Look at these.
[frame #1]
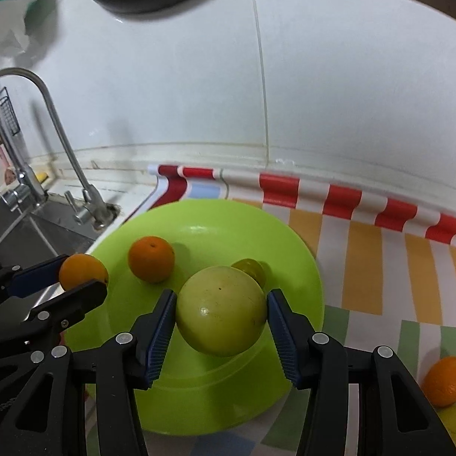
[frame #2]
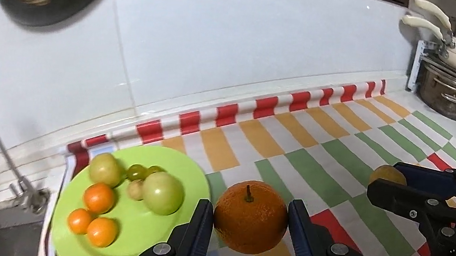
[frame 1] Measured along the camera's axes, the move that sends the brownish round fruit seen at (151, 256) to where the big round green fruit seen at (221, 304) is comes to 6 cm right, 1 cm down and 8 cm back.
